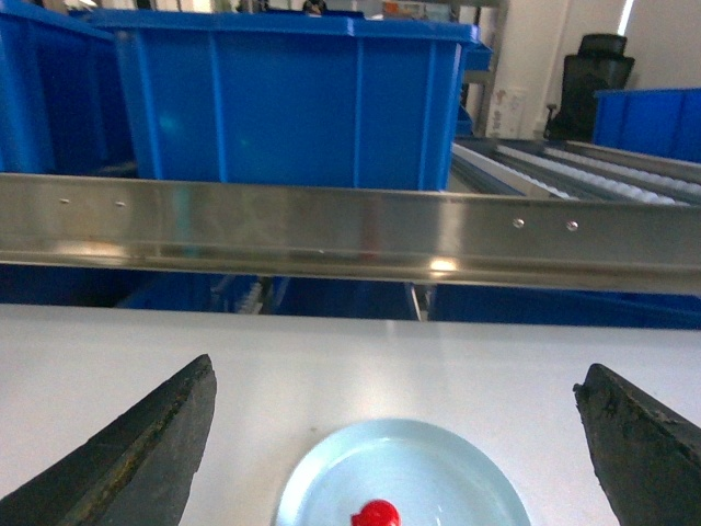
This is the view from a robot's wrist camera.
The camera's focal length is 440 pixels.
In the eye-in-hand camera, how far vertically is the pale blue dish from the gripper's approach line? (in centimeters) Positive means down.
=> 25.8
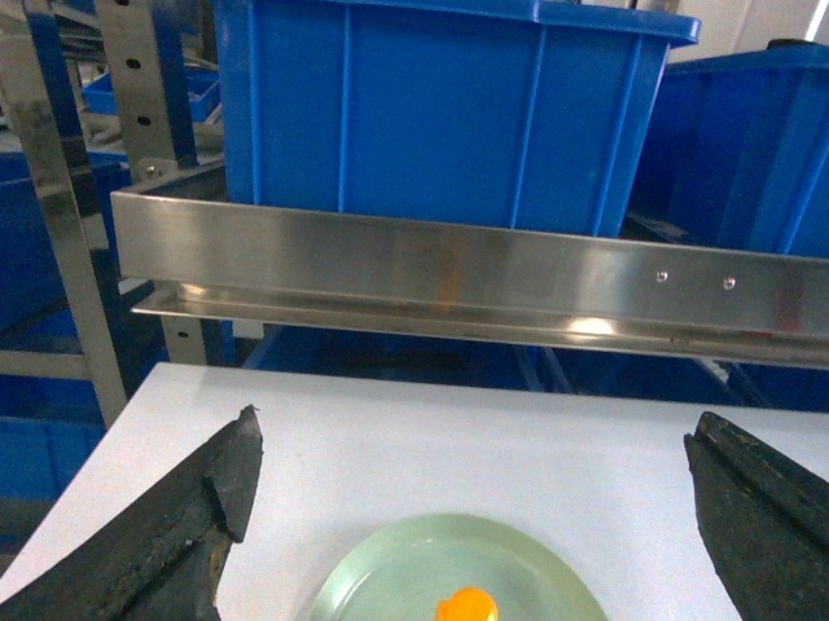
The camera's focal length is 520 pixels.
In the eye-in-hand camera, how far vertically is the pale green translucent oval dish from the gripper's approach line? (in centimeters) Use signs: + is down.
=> 24.3
